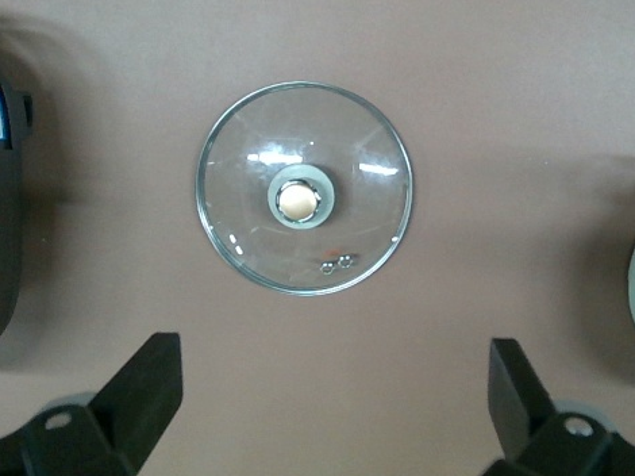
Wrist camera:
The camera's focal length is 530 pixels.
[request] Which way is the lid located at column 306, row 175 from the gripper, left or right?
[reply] left
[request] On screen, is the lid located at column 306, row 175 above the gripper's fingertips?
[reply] yes
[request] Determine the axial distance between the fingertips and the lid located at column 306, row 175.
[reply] 387 millimetres
